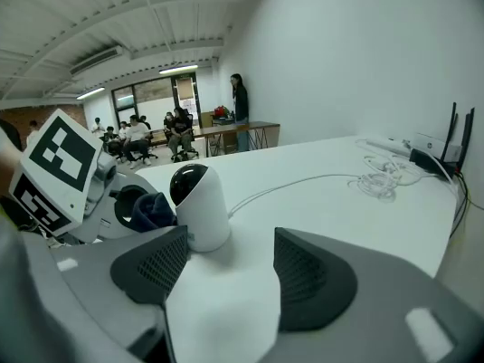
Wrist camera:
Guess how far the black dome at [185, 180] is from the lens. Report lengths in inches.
6 inches.
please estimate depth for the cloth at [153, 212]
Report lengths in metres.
0.15 metres.
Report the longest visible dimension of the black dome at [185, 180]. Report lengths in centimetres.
5 centimetres.
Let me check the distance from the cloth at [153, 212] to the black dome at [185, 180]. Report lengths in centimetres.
6 centimetres.
